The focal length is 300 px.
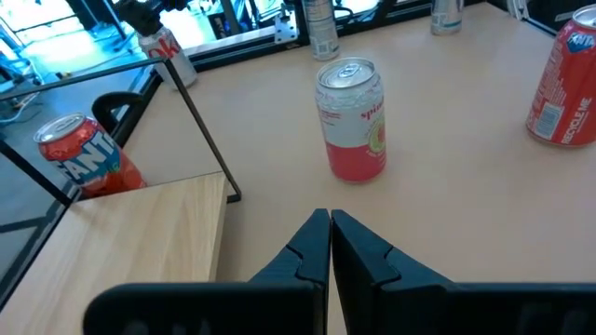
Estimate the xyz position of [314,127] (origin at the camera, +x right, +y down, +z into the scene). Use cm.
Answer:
(2.0, -6.4, 43.9)

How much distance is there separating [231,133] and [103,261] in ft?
0.85

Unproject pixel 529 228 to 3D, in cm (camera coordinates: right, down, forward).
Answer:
(20.0, 5.0, 26.0)

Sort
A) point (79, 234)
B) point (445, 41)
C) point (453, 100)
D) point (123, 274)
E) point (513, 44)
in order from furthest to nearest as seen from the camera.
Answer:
point (445, 41) > point (513, 44) > point (453, 100) > point (79, 234) > point (123, 274)

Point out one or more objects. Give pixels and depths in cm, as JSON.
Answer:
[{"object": "red-and-white can", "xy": [352, 118], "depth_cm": 27.7}]

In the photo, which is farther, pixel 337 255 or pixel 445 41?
pixel 445 41

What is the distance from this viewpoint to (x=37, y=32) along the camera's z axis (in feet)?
11.73

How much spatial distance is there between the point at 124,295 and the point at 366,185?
31.8 centimetres

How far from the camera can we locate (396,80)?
1.577 ft

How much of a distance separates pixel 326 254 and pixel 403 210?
251mm

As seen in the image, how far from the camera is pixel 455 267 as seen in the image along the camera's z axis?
24.8cm

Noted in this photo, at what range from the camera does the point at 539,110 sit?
0.31m

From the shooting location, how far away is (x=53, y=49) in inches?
145.47

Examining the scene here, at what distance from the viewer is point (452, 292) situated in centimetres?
3.5

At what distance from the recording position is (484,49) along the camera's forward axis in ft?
1.60

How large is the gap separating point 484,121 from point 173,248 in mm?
380

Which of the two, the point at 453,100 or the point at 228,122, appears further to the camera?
the point at 228,122

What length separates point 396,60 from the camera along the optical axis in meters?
0.53
